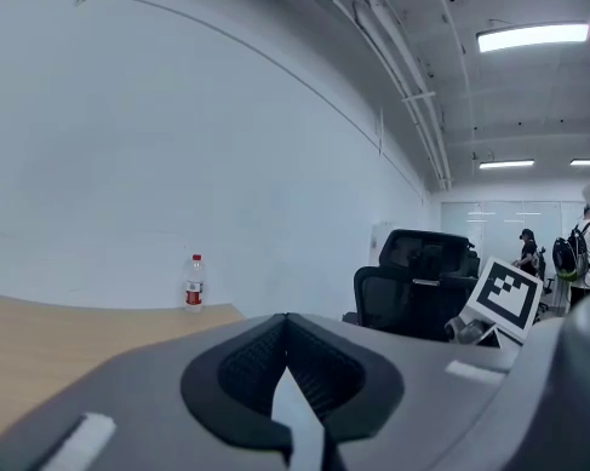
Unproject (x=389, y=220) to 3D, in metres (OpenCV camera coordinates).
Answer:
(1.159, -0.171, 2.110)

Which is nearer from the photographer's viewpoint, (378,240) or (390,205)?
(378,240)

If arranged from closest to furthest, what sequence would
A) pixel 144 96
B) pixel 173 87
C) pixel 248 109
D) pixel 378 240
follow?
1. pixel 144 96
2. pixel 173 87
3. pixel 248 109
4. pixel 378 240

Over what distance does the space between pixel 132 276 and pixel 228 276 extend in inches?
15.45

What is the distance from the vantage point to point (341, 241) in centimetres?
138.1

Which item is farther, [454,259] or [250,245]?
[250,245]

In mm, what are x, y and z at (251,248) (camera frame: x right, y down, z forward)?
(-209, 65, 863)

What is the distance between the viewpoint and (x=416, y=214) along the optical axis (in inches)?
124.93

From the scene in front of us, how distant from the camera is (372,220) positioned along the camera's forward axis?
1.764 metres

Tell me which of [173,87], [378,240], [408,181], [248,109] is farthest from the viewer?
[408,181]

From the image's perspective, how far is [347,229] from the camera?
4.697 ft

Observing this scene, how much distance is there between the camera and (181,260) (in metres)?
0.648

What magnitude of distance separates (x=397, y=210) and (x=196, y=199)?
2474mm

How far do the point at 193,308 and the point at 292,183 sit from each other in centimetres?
79.9

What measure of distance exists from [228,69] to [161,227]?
83.3 centimetres

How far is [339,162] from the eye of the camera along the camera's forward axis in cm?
133.5

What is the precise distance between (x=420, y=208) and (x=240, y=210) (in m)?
4.081

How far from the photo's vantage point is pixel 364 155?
1616mm

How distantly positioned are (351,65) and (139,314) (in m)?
2.668

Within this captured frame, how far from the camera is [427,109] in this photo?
1.801 metres

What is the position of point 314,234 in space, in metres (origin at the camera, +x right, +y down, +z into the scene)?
(0.124, -0.007, 1.165)

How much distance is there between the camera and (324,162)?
3.947 ft

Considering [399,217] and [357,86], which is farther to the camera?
[399,217]
